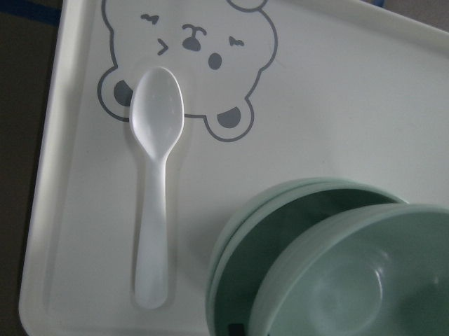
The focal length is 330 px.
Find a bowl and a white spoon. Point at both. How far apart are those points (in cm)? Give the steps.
Bowl: at (320, 297), depth ~ 18.8 cm
White spoon: at (156, 117), depth ~ 20.5 cm
Gap across the image ~ 14.5 cm
Depth gap = 20.5 - 18.8 = 1.7 cm
Total distance = sqrt(gap across the image**2 + depth gap**2) = sqrt(14.5**2 + 1.7**2) = 14.6 cm
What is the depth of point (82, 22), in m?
0.193
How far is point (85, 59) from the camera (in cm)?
19.7
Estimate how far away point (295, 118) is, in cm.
23.3
